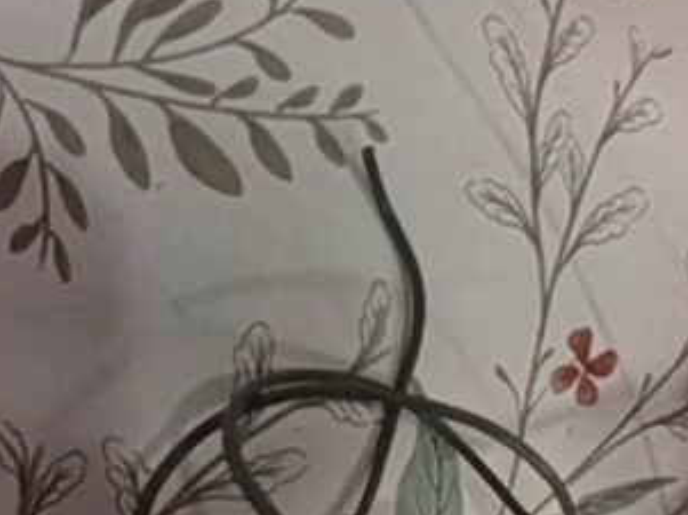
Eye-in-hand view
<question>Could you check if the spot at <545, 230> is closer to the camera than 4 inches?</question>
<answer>no</answer>
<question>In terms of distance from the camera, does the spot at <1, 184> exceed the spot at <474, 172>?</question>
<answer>no</answer>
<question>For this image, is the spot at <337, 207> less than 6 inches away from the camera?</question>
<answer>yes</answer>
